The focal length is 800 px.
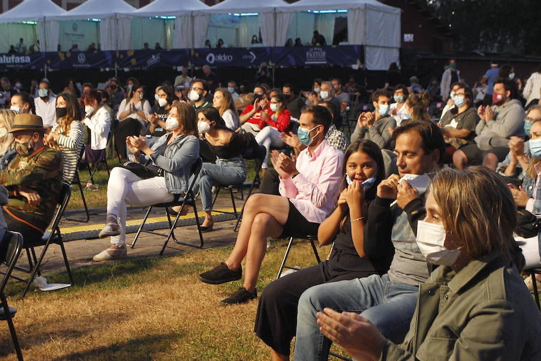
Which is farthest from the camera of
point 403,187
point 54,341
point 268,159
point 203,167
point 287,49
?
point 287,49

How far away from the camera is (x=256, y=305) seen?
19.4ft

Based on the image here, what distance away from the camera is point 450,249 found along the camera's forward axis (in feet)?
8.76

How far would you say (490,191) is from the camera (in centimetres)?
265

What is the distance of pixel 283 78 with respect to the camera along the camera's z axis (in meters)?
26.1

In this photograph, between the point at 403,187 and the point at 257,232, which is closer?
the point at 403,187

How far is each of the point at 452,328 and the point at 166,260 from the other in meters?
5.12

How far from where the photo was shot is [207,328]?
18.0 ft

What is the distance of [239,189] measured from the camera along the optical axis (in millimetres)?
10900

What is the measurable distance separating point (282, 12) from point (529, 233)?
77.7 ft

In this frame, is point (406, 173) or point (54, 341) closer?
point (406, 173)

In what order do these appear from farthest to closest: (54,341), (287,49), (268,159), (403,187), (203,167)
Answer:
(287,49), (268,159), (203,167), (54,341), (403,187)

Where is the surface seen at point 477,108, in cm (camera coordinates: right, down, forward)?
(276, -96, 1062)

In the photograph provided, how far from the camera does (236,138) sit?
8.85m

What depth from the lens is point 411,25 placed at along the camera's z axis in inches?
1900

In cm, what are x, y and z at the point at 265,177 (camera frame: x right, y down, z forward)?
(-4, -2, 684)

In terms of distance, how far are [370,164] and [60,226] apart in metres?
5.60

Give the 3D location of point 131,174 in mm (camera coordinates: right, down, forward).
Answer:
(-1357, -63, 7859)

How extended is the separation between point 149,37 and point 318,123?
29566 mm

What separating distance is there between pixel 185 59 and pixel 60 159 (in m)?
22.3

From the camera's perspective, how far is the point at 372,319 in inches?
143

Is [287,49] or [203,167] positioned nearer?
[203,167]

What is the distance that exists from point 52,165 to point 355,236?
307 centimetres
